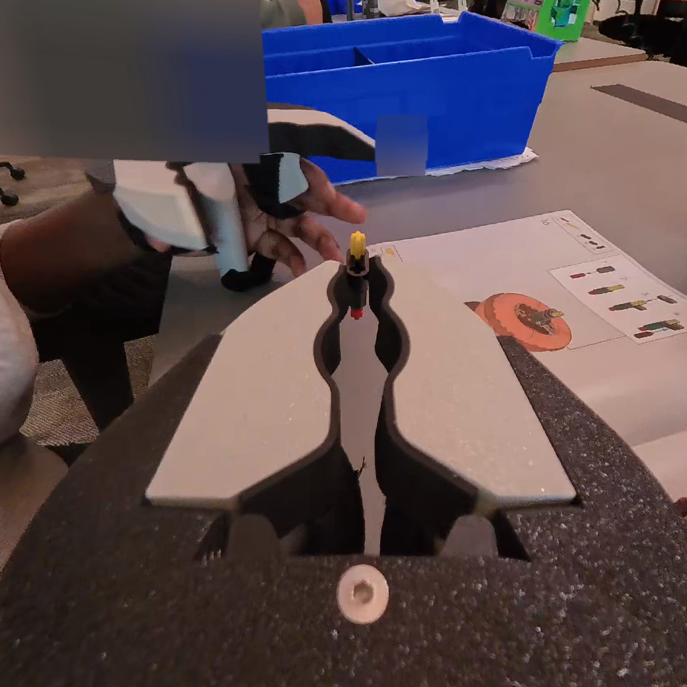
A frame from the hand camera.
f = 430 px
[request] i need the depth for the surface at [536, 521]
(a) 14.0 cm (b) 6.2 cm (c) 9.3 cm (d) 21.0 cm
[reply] (b)
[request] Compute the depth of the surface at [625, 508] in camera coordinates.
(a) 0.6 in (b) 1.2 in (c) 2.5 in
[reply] (c)
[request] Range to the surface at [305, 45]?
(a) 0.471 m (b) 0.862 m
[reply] (a)
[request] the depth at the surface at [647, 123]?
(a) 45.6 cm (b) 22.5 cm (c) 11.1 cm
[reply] (a)
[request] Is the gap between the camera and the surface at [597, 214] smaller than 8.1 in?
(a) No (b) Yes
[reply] (a)
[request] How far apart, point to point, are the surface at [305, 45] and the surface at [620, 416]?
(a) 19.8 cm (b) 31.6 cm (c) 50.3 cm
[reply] (c)
